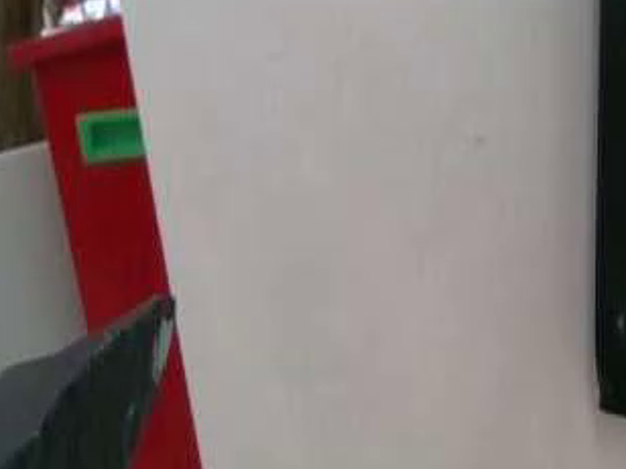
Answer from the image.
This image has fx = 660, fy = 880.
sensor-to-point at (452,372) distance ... 572 mm.
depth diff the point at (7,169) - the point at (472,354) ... 244 mm.
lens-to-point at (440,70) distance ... 521 mm.
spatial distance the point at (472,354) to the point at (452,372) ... 22 mm.
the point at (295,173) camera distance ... 558 mm.
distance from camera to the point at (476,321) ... 558 mm.
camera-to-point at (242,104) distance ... 554 mm.
